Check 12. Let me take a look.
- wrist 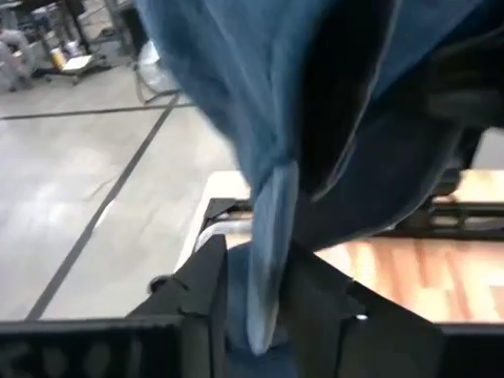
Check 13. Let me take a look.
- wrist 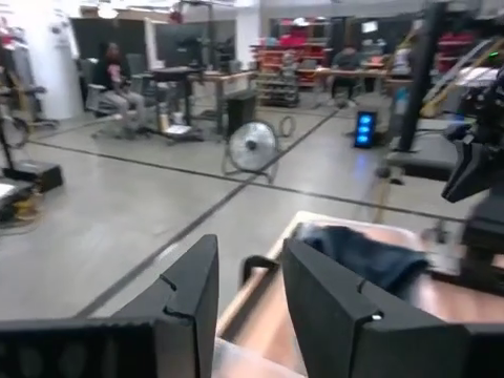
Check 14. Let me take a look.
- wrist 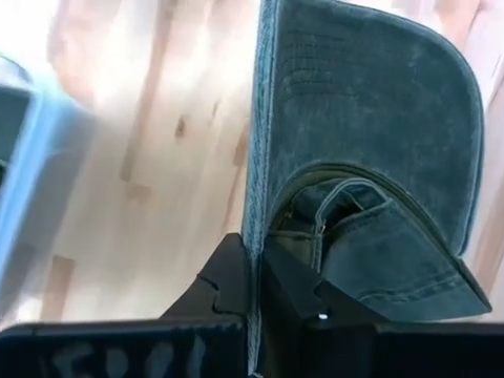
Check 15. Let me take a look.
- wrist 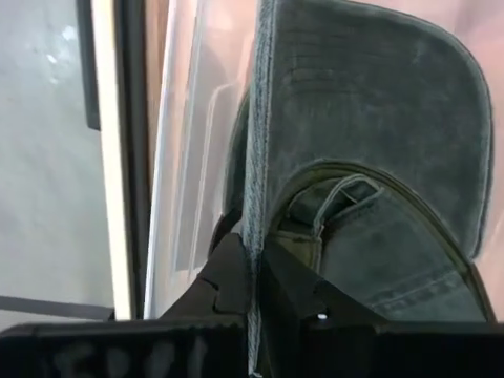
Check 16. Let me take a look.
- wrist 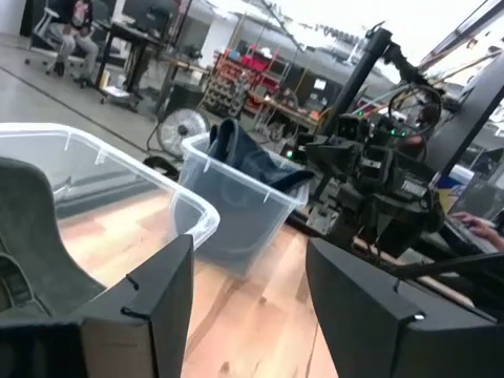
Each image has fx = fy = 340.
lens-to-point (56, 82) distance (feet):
9
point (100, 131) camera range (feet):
8
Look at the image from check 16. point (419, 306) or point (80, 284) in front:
point (419, 306)
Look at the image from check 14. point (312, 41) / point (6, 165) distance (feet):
1
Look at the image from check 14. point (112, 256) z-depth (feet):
1
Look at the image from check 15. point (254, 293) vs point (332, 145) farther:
point (332, 145)
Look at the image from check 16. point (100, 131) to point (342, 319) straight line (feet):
8
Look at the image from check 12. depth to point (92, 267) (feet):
6
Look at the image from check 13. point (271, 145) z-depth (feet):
11
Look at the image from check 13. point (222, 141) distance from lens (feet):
15
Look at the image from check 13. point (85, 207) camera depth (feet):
9
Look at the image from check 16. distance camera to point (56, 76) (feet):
9
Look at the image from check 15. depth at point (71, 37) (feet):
3
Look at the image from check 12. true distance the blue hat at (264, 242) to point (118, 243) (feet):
6
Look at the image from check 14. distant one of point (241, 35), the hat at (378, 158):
point (241, 35)
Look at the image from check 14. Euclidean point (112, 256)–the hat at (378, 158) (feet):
1
